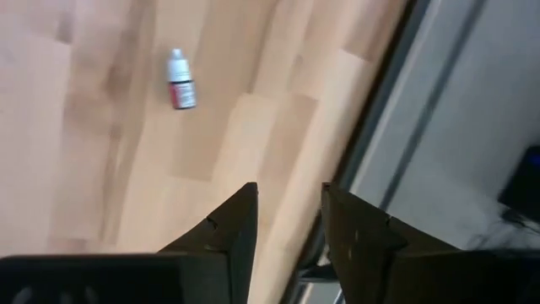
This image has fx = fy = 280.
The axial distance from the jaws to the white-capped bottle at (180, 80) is 0.129 meters.
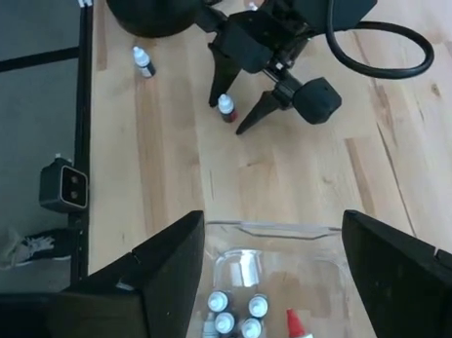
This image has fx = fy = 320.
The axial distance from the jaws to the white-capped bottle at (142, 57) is 0.335 meters.
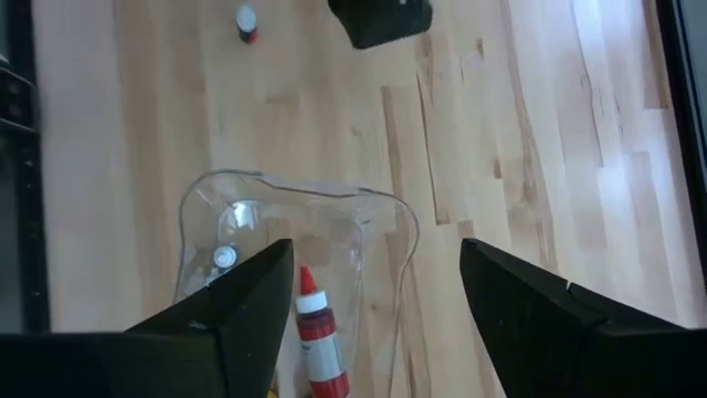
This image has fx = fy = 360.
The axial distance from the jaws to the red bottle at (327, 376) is 0.140 meters.
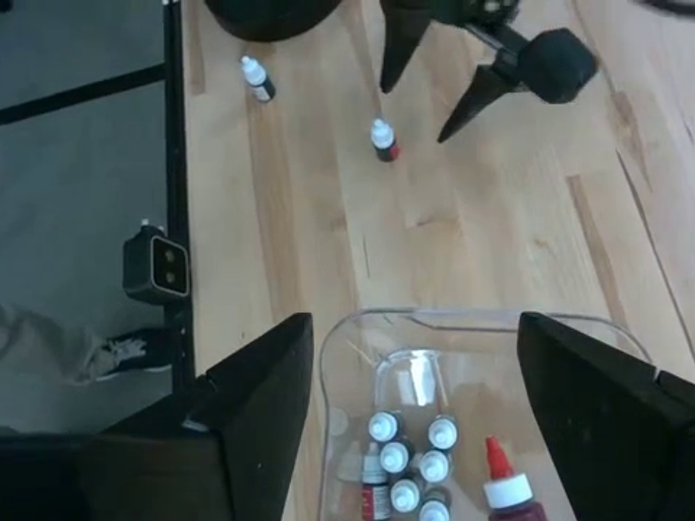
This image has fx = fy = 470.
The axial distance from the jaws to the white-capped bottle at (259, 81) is 0.347 meters.
